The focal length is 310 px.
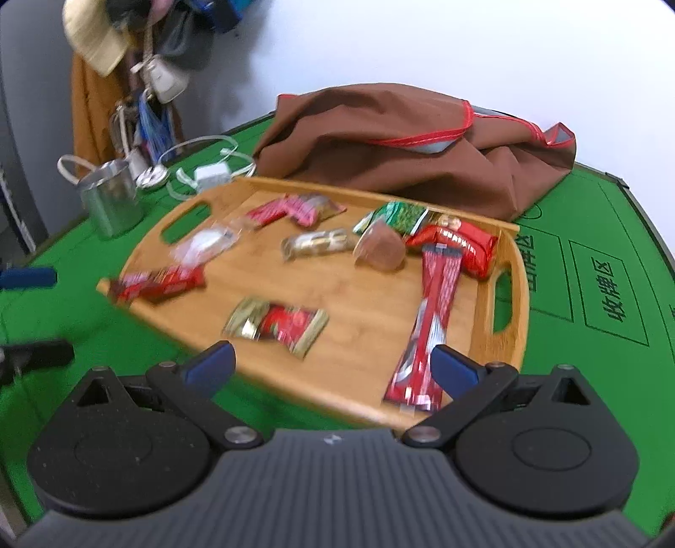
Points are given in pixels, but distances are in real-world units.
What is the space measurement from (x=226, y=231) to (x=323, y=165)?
0.148 meters

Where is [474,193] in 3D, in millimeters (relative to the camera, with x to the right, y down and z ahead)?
(157, -84, 318)

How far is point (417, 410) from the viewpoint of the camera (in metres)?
0.169

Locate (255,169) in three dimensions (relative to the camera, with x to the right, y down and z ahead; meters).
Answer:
(-0.117, -0.149, 0.449)

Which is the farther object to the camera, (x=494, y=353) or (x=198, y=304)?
(x=198, y=304)

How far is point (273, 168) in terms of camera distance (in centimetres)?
40.4

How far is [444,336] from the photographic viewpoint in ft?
0.686

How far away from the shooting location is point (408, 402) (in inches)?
7.01

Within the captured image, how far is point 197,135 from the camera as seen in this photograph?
111.9 cm

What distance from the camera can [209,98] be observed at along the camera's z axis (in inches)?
38.64

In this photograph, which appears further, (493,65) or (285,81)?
(285,81)

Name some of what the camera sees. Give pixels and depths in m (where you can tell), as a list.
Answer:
- green packet (397, 215): 0.302 m
- brown cloth bag (405, 143): 0.324 m
- gold-and-red packet (279, 325): 0.222 m
- steel cup (112, 198): 0.349 m
- bamboo tray (346, 337): 0.229 m
- clear jelly cup (380, 249)

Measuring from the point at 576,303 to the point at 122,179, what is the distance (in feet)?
1.881

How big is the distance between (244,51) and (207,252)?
869mm

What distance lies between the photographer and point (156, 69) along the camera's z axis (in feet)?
1.814

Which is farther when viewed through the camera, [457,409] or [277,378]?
[277,378]

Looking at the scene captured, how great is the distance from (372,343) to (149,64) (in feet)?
2.558

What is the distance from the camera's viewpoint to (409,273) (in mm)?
280
